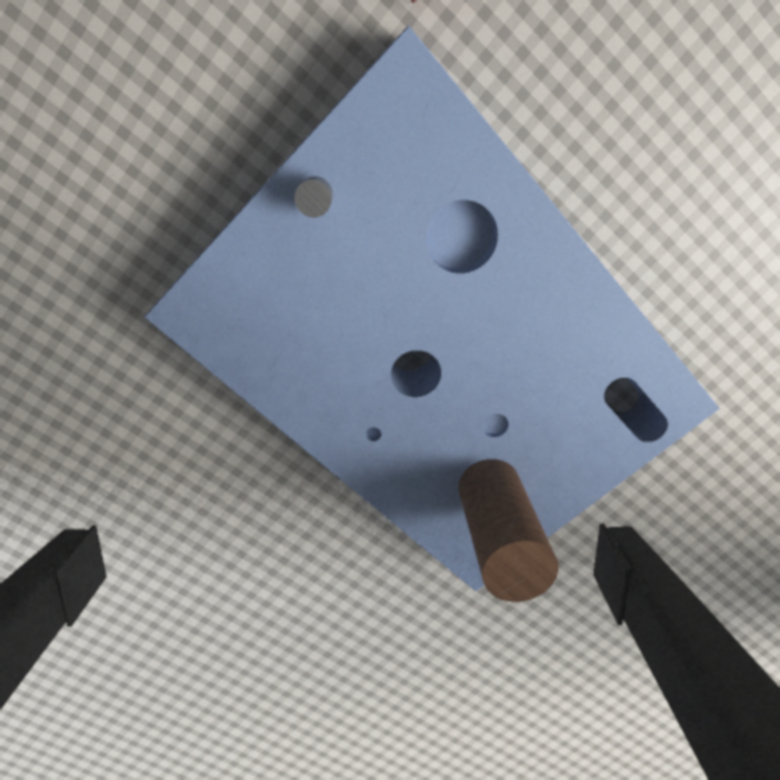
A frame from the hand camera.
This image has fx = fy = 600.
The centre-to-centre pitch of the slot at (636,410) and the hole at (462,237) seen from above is 93 millimetres.
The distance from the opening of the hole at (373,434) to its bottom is 4 millimetres.
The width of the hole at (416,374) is 18 millimetres.
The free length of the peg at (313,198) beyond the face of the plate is 13 millimetres.
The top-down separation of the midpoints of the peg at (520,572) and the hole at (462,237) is 96 millimetres.
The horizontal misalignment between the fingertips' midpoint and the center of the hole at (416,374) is 23 millimetres.
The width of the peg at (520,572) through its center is 24 millimetres.
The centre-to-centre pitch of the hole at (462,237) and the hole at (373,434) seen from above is 77 millimetres.
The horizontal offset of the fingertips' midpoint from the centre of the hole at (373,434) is 23 millimetres.
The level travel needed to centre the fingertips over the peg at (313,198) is 64 millimetres.
